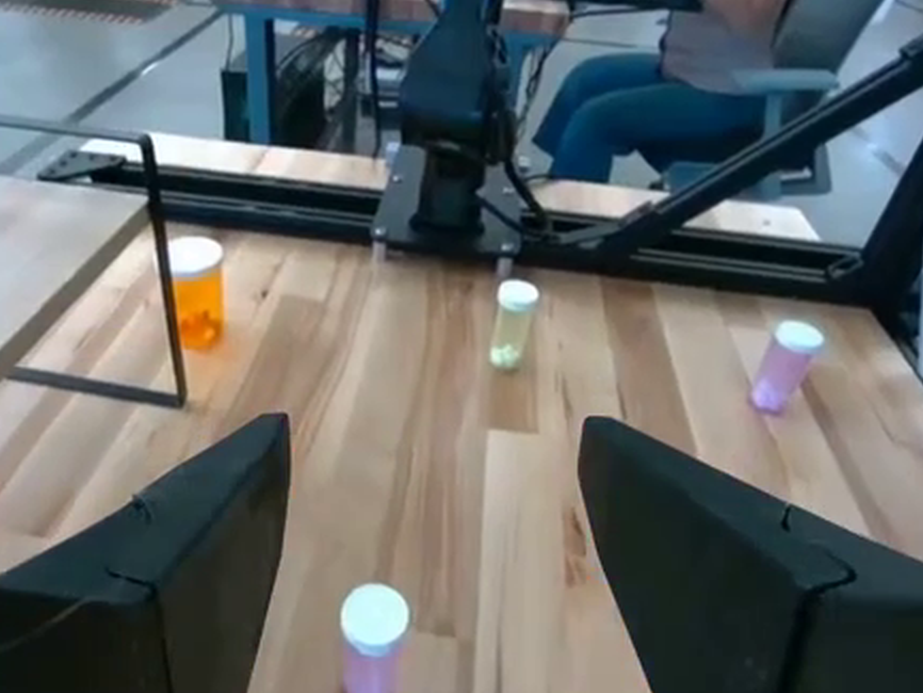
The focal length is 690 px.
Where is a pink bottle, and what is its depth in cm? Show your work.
Location: (371, 645)
Endpoints: (344, 645), (399, 645)
Size in pixels = 399 − 344 = 55 px
Actual size ≈ 2.1 cm
Distance = focal length × actual size / size in pixels = 690 × 2.1 / 55 = 26.3 cm
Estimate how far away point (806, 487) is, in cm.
40.8
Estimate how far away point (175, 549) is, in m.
0.064
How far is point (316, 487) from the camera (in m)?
0.392
